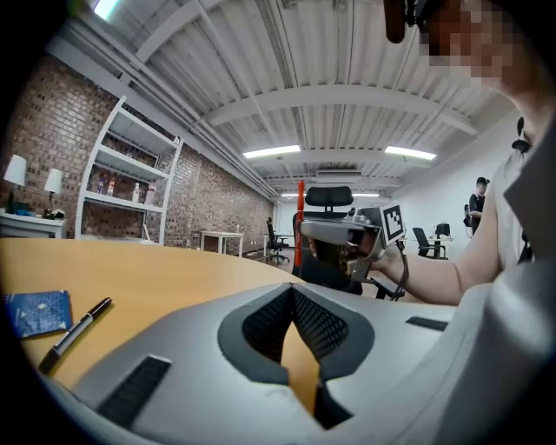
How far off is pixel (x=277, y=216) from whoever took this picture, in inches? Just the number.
191.4
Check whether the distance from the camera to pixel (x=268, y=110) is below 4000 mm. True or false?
True
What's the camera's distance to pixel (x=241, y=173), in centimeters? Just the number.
348.2
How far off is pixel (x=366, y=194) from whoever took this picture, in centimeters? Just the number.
435.3
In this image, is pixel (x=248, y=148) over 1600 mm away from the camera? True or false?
True
